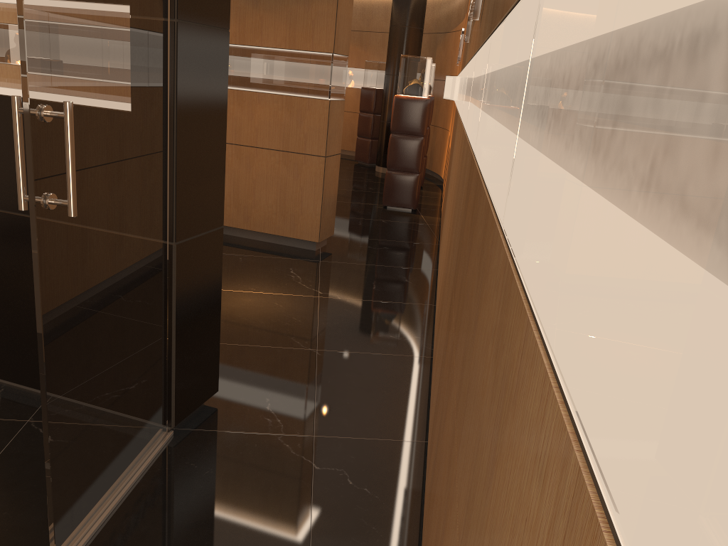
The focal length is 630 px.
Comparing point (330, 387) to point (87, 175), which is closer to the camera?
point (87, 175)

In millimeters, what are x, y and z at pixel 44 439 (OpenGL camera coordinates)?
(-986, -512, -1945)

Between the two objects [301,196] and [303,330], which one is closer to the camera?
[303,330]

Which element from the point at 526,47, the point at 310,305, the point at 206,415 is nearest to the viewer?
the point at 526,47

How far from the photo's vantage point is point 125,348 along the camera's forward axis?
238 centimetres

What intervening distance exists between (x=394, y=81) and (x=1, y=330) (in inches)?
370

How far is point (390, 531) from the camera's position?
2.46 metres

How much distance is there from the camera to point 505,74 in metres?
1.41

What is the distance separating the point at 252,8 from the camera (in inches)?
226

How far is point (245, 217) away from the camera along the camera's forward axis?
6315 millimetres

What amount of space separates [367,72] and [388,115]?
1.36 meters

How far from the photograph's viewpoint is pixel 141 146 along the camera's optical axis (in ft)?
7.52

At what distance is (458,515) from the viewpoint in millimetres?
1133

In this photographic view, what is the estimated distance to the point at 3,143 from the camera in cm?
279

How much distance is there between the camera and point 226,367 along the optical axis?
3653 millimetres

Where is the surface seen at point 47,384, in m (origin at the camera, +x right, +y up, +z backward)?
(-0.95, -0.33, -1.90)

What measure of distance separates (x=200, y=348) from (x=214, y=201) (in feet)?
2.30

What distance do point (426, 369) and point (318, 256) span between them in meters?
2.44

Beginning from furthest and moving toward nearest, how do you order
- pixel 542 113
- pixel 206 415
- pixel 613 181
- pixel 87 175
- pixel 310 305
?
pixel 310 305 → pixel 206 415 → pixel 87 175 → pixel 542 113 → pixel 613 181

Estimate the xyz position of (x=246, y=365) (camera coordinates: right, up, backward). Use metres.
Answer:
(-0.69, -0.54, -3.70)

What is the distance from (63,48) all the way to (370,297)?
3.51 m

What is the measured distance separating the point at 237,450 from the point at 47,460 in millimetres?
1022

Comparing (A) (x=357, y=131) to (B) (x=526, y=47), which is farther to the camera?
(A) (x=357, y=131)
